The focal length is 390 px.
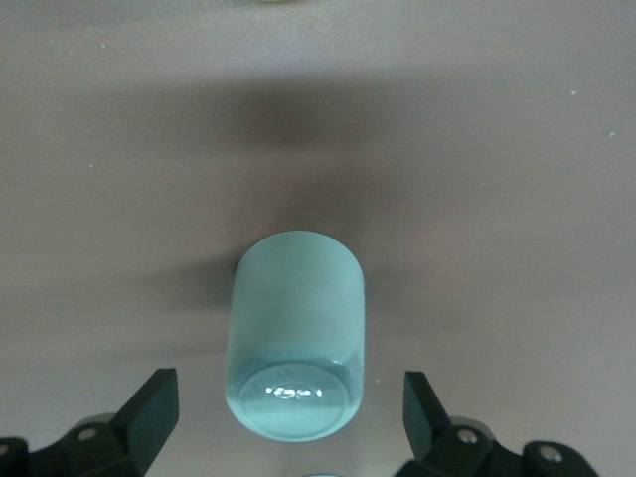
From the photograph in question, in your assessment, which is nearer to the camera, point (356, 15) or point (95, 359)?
point (356, 15)

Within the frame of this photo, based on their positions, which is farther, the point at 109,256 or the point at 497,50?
the point at 109,256

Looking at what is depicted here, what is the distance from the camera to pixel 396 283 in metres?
0.23

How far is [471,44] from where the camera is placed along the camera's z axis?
6.75 inches

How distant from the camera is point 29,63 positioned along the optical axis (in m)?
0.17

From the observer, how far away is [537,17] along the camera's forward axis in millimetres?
168

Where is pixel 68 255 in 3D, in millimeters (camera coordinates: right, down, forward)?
(-140, 9, 211)

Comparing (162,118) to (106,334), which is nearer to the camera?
(162,118)

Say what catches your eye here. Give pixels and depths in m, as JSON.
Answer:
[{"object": "cup", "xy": [296, 338], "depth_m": 0.142}]

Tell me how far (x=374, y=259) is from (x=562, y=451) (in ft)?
0.44

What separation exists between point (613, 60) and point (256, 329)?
20.1cm

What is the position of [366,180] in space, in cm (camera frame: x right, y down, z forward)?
(2.3, -3.1, 19.8)

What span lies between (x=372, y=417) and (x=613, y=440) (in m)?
0.19

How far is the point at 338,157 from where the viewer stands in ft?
0.63

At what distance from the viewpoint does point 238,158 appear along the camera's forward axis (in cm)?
19.1

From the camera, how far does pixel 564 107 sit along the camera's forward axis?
7.28 inches

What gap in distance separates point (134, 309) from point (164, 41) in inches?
5.86

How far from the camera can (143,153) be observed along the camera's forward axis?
18.8 centimetres
